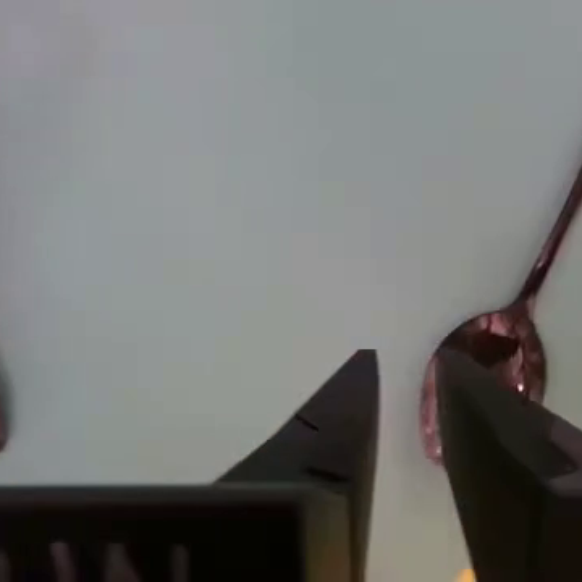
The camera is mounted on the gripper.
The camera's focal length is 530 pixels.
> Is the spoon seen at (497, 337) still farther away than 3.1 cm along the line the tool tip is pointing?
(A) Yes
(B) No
A
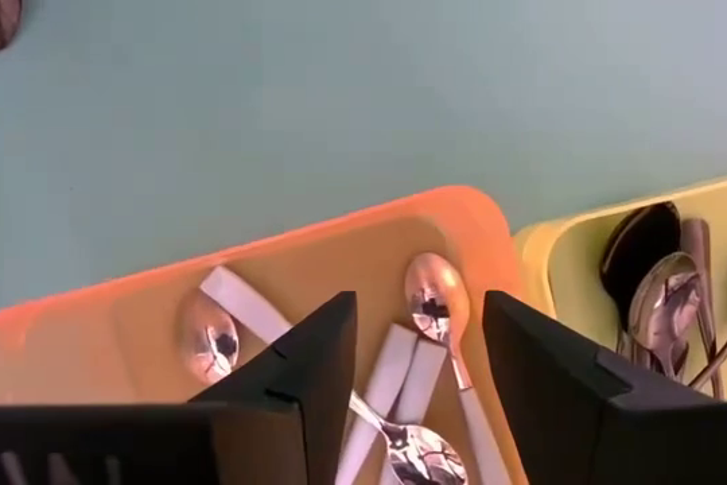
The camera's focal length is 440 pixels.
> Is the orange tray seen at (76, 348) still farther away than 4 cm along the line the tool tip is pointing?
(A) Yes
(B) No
A
